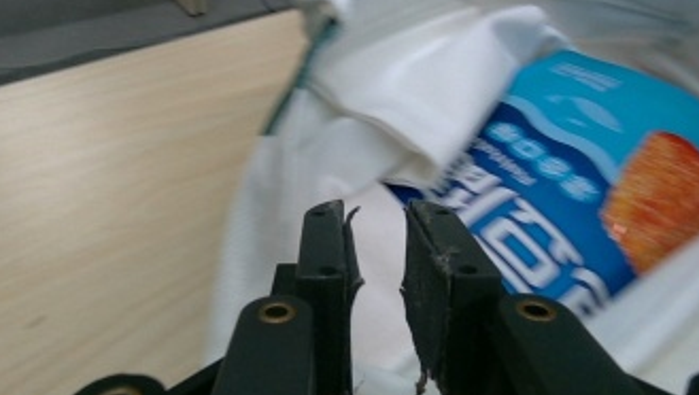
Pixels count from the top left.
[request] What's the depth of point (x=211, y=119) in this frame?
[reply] approx. 13.5 in
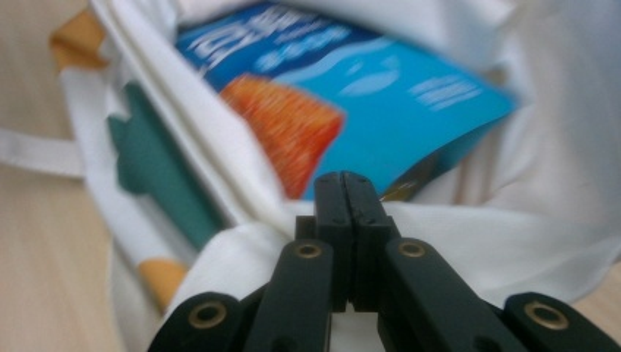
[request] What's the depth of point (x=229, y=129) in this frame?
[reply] approx. 4.7 in
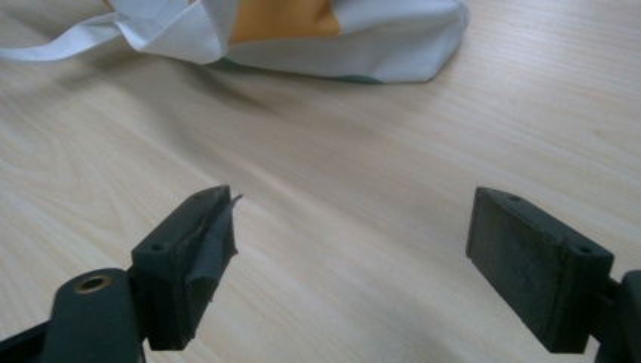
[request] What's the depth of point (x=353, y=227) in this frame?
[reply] approx. 6.1 in
